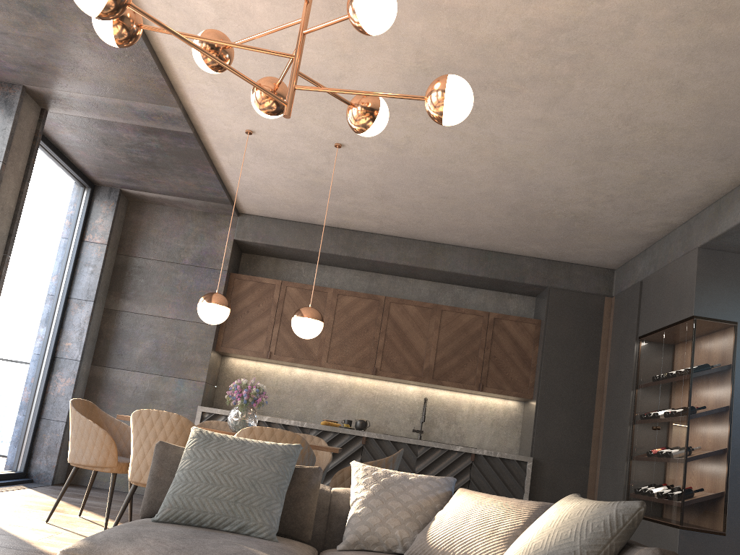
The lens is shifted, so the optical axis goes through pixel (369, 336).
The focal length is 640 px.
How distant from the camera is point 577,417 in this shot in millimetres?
6536

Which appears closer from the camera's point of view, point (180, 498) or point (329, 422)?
point (180, 498)

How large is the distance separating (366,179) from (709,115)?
2.67 m

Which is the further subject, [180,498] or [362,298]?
[362,298]

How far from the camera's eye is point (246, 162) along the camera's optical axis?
18.2ft

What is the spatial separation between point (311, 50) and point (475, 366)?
153 inches

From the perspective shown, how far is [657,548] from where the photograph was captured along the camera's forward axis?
56.7 inches

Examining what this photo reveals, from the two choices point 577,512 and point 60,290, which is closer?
point 577,512

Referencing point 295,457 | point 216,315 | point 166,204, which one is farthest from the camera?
point 166,204

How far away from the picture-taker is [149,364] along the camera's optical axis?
6.58 m

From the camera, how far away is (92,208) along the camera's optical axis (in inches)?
256

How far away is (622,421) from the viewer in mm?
5990

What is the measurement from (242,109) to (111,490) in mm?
2818

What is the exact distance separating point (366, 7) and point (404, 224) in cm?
414

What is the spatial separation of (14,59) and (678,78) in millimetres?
4216

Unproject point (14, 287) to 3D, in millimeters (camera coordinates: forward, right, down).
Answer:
(5469, -3044, -412)

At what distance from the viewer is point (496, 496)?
277 centimetres

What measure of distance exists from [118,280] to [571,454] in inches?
198

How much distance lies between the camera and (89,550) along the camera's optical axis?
2.16 meters

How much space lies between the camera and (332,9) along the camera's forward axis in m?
3.40

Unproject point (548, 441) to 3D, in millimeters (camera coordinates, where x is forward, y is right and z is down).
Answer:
(6488, 1811, 1069)

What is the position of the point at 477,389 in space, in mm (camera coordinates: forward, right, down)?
(6722, 1130, 567)

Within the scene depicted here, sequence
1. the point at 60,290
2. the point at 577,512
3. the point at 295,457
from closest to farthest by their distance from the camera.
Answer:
1. the point at 577,512
2. the point at 295,457
3. the point at 60,290
